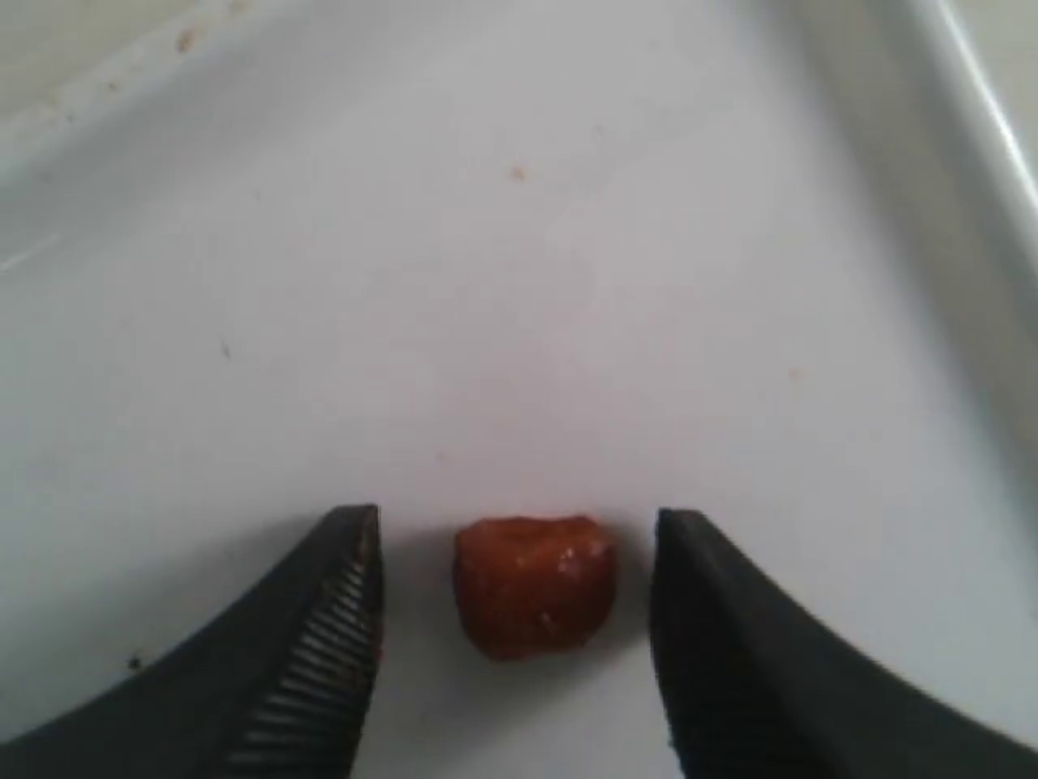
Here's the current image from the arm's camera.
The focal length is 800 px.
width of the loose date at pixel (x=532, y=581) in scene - 2.4 cm.
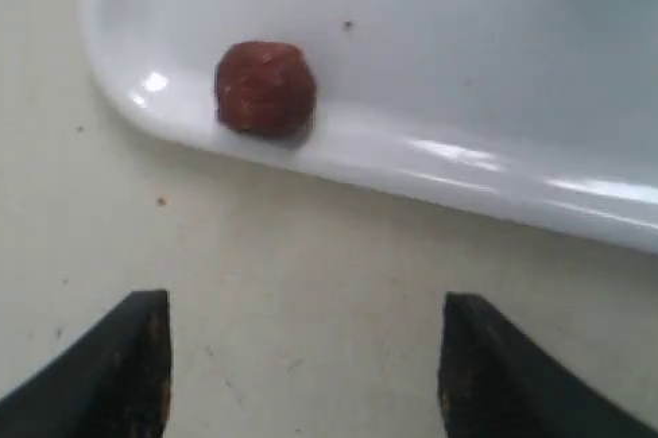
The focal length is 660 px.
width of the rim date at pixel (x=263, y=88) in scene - 2.7 cm.
